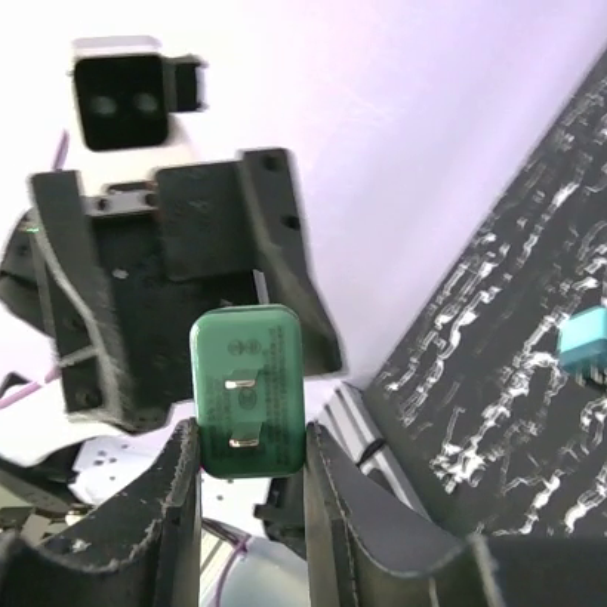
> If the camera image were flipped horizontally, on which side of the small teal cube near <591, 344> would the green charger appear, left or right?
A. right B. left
A
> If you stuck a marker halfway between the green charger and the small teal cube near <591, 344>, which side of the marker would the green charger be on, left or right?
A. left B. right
A
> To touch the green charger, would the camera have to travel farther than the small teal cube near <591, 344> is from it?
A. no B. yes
A
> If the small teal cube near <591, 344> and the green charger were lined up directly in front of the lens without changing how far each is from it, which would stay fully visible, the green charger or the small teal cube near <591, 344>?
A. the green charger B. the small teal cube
A
